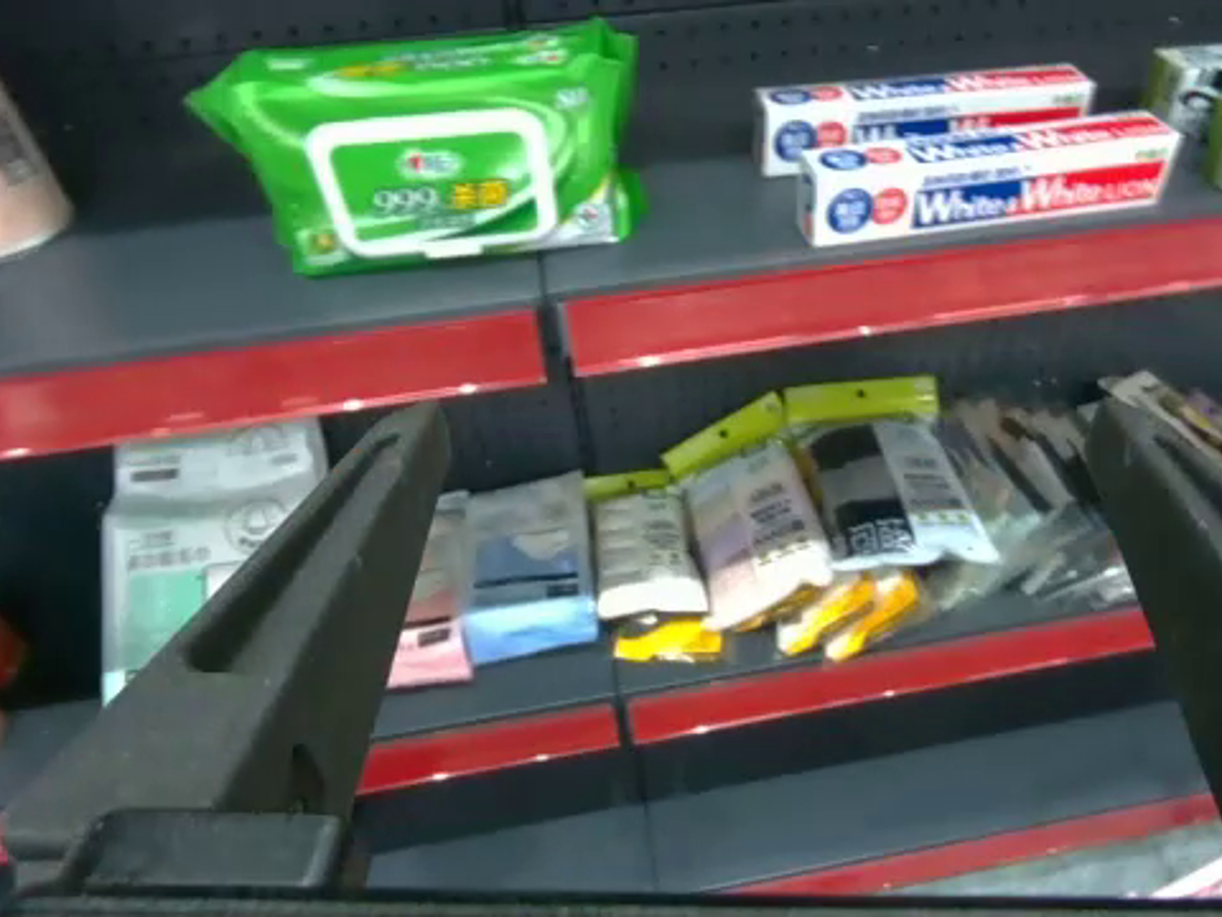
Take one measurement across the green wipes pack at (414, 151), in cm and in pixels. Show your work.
Actual size ≈ 18.1 cm
Opposite edges: (253, 165), (619, 134)
Apparent size = √((619 - 253)² + (165 - 134)²) = 367 px
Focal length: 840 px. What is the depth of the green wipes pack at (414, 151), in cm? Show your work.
Distance = focal length · actual size / apparent size = 840 · 18.1 / 367 = 41.4 cm
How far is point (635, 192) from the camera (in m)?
0.48
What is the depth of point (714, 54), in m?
0.64
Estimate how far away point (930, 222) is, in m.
0.45
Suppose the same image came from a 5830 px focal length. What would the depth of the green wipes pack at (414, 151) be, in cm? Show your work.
Distance = focal length · actual size / apparent size = 5830 · 18.1 / 367 = 287.5 cm
